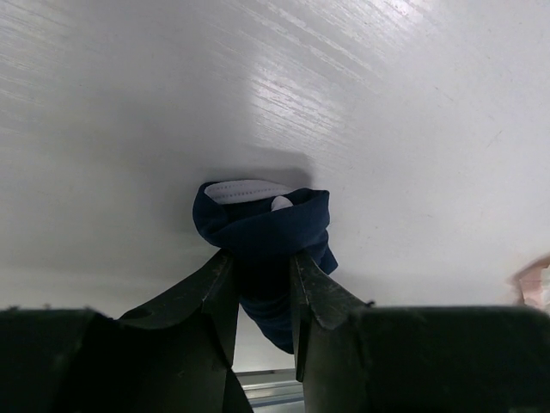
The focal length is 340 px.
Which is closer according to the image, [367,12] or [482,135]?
[367,12]

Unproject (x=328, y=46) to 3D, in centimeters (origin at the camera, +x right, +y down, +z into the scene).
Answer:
(1.6, -5.0, 10.2)

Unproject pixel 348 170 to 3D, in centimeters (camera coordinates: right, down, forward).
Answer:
(3.1, -1.8, 14.6)

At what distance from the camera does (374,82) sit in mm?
116

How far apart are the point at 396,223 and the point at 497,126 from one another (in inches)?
2.65

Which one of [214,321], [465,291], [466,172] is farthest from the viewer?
[465,291]

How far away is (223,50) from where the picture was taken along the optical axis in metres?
0.095

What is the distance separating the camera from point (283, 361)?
0.310 metres

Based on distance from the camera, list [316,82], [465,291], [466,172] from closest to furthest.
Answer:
[316,82]
[466,172]
[465,291]

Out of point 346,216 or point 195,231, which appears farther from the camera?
point 346,216

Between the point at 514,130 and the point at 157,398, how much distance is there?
0.179 meters

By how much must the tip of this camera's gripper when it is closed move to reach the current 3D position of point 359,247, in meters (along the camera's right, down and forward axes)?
(0.054, 0.005, 0.047)

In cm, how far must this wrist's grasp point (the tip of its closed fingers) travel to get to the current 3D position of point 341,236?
5.3

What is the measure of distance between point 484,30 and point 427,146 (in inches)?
1.91

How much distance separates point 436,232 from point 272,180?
12.6 centimetres

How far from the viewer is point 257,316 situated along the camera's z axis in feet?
0.494

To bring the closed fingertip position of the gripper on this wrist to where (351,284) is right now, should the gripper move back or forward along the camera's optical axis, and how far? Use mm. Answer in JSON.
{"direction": "forward", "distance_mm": 81}

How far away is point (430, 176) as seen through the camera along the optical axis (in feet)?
0.542

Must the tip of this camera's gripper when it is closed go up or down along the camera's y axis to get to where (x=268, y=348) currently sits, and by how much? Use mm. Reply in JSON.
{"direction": "down", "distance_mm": 97}

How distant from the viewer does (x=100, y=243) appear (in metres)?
0.138

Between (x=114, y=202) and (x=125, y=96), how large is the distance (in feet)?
0.145

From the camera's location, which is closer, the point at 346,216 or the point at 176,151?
the point at 176,151

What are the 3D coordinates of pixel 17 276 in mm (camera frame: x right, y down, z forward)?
(-109, 27, 139)

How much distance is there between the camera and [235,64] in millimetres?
99

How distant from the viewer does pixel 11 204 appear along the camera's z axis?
113 mm

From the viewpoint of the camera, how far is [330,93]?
0.376 ft
